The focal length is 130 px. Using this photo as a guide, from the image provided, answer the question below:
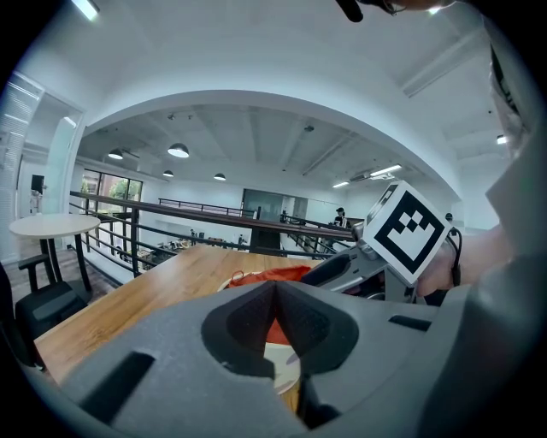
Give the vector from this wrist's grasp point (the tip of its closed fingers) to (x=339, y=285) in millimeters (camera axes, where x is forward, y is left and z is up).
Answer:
(10, -64, -21)

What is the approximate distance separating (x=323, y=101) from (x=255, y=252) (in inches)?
61.42

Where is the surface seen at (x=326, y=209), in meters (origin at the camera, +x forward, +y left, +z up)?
(6.650, -2.872, 0.408)

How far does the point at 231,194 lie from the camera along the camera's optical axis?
637.6 centimetres

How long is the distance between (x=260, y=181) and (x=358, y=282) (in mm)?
6560

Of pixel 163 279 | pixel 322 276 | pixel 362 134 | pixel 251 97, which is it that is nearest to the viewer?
pixel 322 276

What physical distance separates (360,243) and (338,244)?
222.6 cm

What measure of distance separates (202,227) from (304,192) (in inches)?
233.23

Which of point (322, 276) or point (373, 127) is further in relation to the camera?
point (373, 127)

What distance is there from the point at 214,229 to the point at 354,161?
7.463 meters

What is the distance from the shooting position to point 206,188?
20.444 feet

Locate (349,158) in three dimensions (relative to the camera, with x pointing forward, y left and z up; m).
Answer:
(4.068, -2.814, 2.117)

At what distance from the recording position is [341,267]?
0.179 m

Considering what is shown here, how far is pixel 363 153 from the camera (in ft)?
11.397

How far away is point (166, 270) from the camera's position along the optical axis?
1.504 ft

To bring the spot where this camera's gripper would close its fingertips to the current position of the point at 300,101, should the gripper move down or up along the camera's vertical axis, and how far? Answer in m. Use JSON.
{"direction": "up", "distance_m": 1.142}

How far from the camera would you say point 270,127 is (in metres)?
3.447

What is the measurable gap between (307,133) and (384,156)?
2.663 m

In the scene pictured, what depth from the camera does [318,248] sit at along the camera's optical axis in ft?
9.538

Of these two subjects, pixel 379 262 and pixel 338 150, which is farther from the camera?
pixel 338 150

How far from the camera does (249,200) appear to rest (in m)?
6.527

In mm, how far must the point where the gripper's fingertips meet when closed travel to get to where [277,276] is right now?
148

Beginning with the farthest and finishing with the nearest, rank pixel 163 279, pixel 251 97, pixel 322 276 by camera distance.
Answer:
pixel 251 97, pixel 163 279, pixel 322 276

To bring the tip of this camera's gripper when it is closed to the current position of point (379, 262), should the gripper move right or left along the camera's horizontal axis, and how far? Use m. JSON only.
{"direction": "right", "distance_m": 0.096}

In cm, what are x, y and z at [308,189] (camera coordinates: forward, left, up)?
(651.6, -184.3, 142.1)

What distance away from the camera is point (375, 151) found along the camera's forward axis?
3136mm

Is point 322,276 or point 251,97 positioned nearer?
point 322,276
